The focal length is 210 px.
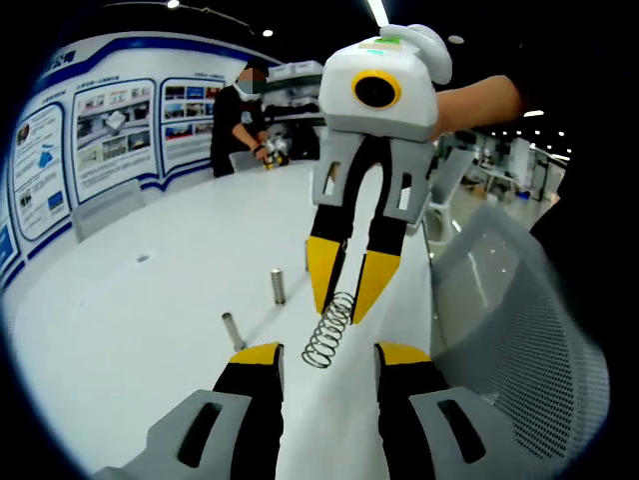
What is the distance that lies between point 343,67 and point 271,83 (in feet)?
9.903

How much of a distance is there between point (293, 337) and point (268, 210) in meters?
0.468

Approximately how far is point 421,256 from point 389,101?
0.374 m

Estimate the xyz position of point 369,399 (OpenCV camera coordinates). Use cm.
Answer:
(4.6, 15.8, 17.1)

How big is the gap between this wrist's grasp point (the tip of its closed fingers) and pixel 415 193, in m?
0.106

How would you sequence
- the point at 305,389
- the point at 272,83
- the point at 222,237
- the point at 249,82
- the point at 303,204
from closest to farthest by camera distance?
the point at 305,389 < the point at 222,237 < the point at 303,204 < the point at 249,82 < the point at 272,83

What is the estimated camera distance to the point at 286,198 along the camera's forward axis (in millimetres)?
742

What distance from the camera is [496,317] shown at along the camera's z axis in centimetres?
19.0

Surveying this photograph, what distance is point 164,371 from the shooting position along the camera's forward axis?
16.8cm

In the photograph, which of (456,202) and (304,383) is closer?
(304,383)

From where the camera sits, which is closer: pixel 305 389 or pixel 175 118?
pixel 305 389

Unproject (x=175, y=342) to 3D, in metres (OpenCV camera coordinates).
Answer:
(-0.201, 0.131, 0.209)

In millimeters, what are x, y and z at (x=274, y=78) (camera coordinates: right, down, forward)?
(-656, -2139, 2050)

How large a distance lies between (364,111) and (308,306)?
253mm

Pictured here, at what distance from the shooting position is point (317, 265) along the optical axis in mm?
129

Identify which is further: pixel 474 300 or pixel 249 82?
pixel 249 82

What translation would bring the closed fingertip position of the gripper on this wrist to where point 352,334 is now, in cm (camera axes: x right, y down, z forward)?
(3.2, 5.4, 13.4)

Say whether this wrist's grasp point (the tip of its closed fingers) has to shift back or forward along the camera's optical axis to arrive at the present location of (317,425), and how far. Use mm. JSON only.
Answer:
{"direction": "forward", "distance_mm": 31}

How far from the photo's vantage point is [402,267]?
1.239 feet

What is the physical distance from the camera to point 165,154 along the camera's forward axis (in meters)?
1.618

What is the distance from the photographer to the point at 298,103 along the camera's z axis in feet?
7.124

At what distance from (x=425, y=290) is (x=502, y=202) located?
5.004 meters

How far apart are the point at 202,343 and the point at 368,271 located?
0.235 m

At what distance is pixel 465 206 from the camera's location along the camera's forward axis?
2986 millimetres

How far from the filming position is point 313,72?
1.845 metres

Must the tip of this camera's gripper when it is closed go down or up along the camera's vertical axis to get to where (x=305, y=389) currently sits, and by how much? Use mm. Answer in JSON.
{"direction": "down", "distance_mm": 91}

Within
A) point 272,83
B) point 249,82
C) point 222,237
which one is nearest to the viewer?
point 222,237
